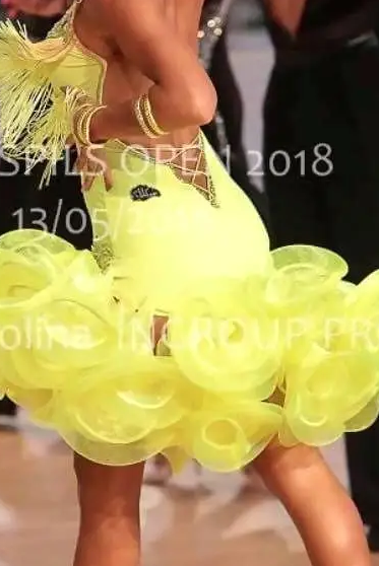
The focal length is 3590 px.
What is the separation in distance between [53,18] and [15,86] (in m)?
3.22

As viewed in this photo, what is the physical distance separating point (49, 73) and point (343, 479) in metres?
3.33

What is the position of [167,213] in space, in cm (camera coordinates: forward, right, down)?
(501, -3, -10)

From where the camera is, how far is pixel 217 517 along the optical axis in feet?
25.6

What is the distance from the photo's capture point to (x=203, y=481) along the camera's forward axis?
833 cm

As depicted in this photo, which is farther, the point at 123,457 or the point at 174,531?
the point at 174,531

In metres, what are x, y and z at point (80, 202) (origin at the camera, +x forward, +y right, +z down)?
(8.79, -0.27, -0.20)

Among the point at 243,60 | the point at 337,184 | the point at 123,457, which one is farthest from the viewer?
the point at 243,60

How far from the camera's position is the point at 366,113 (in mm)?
7222

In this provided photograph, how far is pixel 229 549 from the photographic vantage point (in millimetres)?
7379

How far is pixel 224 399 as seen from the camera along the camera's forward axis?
4.90m

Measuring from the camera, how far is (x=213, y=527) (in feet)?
25.1

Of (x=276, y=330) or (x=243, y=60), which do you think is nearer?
(x=276, y=330)

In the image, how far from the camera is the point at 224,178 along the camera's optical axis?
204 inches

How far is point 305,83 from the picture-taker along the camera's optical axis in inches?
287

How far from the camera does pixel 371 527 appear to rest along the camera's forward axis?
24.1ft

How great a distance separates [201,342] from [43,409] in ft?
0.91

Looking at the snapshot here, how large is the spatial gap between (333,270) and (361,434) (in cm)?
203

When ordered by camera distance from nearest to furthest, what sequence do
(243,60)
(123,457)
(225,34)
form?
(123,457)
(225,34)
(243,60)

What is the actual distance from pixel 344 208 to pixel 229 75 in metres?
1.23

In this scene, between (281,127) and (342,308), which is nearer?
(342,308)

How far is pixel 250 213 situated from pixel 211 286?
23cm

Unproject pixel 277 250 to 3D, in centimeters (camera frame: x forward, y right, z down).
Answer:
(557, 14, -5)
